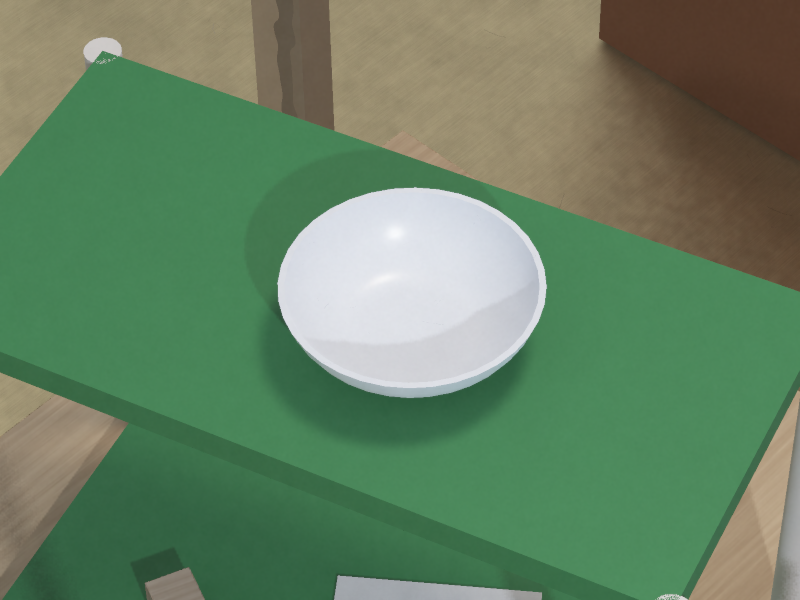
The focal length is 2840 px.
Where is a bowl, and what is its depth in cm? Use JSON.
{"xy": [412, 291], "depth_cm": 129.1}
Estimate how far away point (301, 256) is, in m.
1.272
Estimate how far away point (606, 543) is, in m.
1.200
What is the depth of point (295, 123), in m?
1.369
